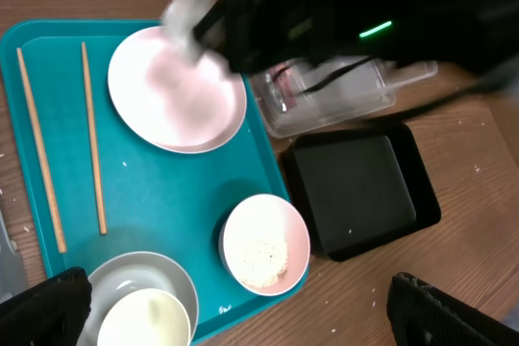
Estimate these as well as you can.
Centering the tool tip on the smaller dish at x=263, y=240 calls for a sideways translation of 0.031 meters to the right.
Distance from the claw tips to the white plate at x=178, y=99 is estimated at 0.365 meters.
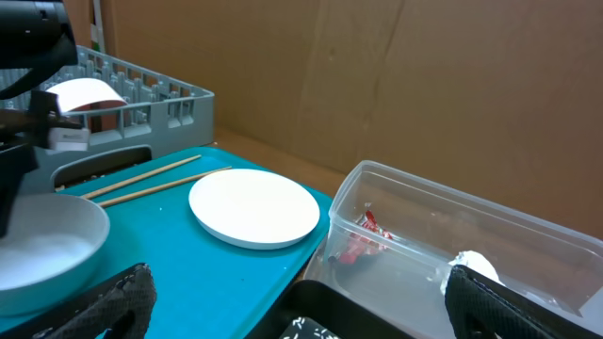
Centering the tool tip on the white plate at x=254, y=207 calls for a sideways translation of 0.067 meters to the left.
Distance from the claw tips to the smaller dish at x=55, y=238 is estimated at 0.335 meters.
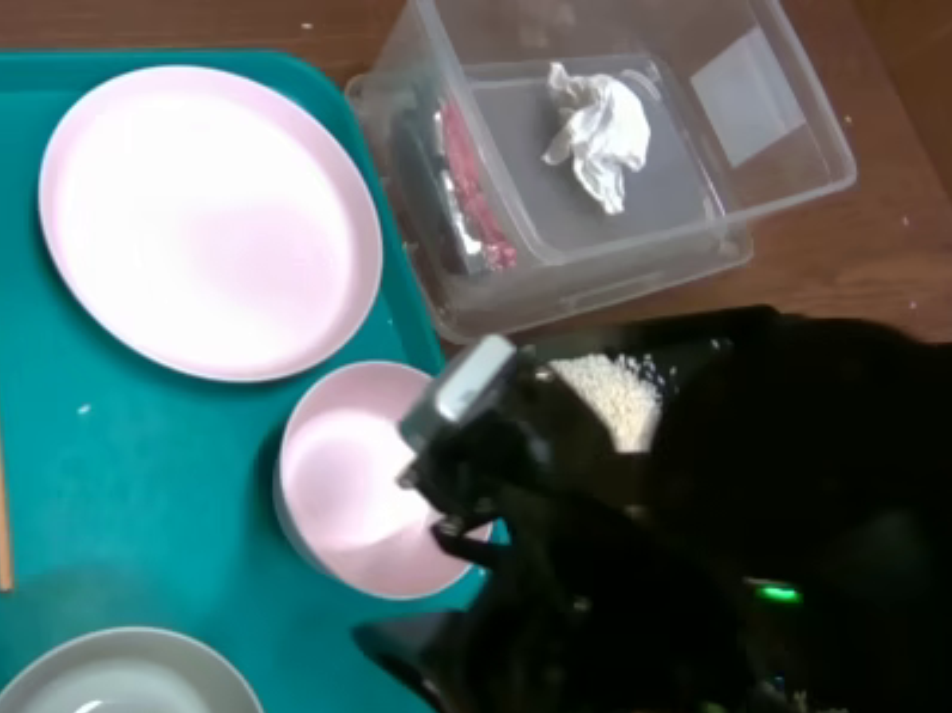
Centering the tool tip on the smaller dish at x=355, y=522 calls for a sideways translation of 0.006 meters to the left.
